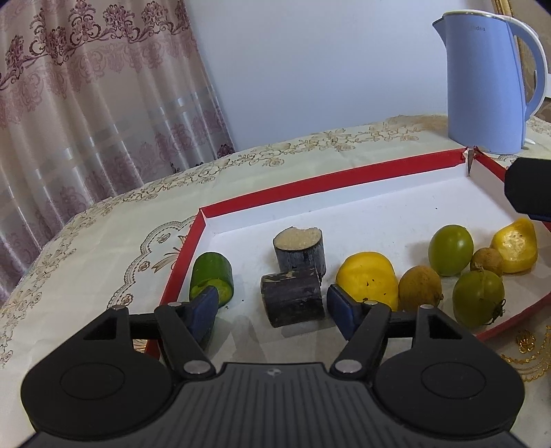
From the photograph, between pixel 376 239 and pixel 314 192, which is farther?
pixel 314 192

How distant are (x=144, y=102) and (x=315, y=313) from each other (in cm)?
101.6

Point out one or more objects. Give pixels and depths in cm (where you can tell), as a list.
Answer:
- patterned curtain (86, 93): 61.7 cm
- red-rimmed white tray (344, 177): 25.0 cm
- embroidered tablecloth (103, 234): 38.2 cm
- blue electric kettle (487, 79)

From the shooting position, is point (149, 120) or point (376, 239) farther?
point (149, 120)

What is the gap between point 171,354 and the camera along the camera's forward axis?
0.214 feet

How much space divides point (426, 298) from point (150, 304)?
22.3cm

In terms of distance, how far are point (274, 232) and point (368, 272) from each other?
0.121m

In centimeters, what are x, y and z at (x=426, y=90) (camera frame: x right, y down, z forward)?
(59.0, -53.2, 75.7)

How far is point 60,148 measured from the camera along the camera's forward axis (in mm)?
570

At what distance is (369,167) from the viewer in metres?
0.245

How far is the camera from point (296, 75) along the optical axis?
0.932 m

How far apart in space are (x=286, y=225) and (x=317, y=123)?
92.1 cm

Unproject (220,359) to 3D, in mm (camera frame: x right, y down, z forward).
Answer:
(-35, 86, 152)

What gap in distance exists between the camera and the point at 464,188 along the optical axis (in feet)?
0.725

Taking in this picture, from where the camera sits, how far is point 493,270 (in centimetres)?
11.8

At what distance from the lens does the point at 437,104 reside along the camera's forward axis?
0.774 metres

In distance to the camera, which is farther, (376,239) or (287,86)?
(287,86)

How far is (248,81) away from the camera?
3.345 feet
